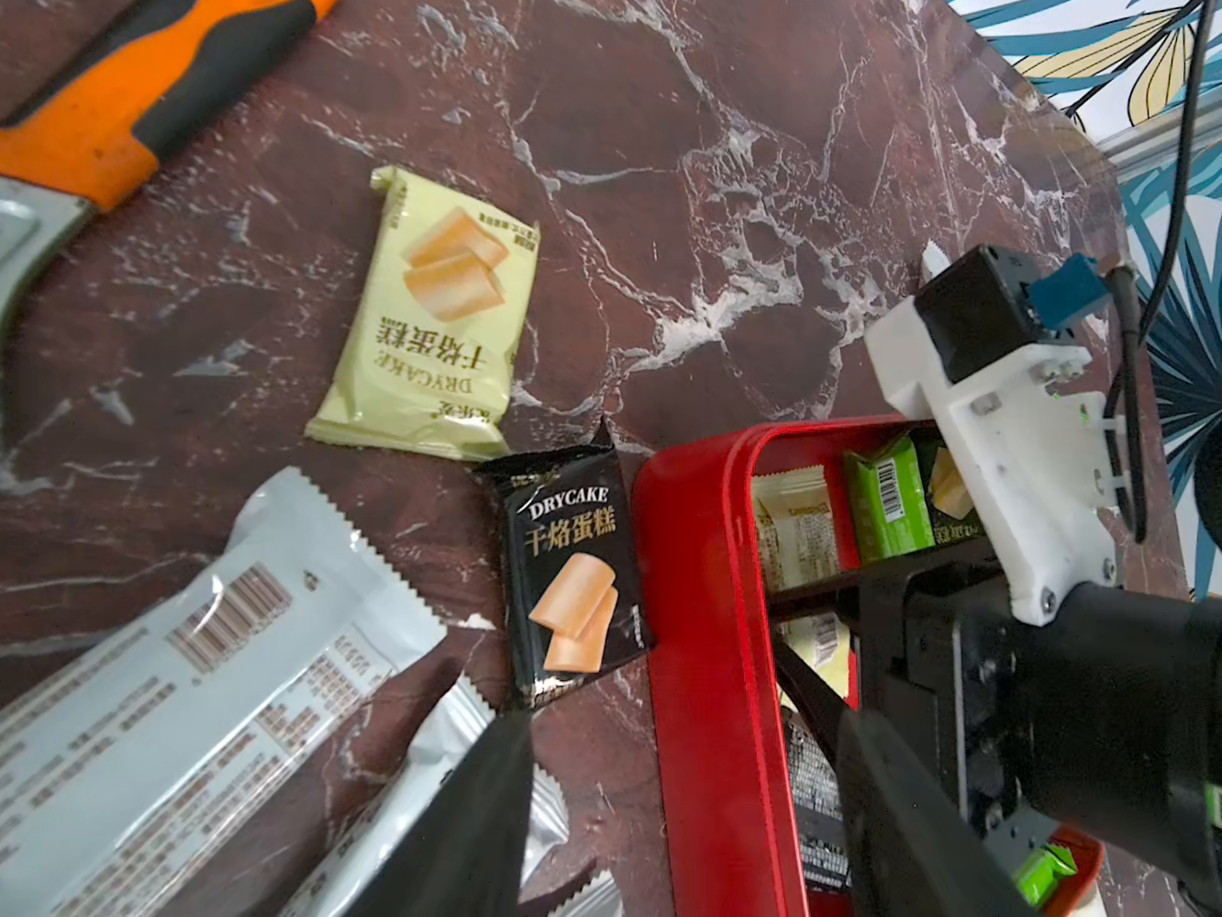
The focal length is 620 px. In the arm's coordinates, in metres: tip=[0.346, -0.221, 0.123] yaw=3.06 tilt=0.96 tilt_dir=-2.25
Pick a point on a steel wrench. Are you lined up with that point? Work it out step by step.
Steel wrench: pixel (118, 79)
Where the gripper would land if it went straight down: (445, 665)
Offset right in the image ≈ -0.094 m
Offset up in the image ≈ 0.127 m
Image right, in the arm's axes = (cos(yaw), sin(yaw)) = (cos(3.06), sin(3.06)) = (-0.997, 0.082)
Image up, in the arm's axes = (-sin(yaw), cos(yaw)) = (-0.082, -0.997)
Move = offset right × image right + offset up × image up = -0.094 × (-0.997, 0.082) + 0.127 × (-0.082, -0.997) = (0.083, -0.134) m
New position = tip + move = (0.346, -0.221) + (0.083, -0.134) = (0.429, -0.355) m
Distance to move = √(0.083² + (-0.134)²) = 0.158 m
Lined up (within 0.02 m)? 0.158 ≥ 0.02, so no
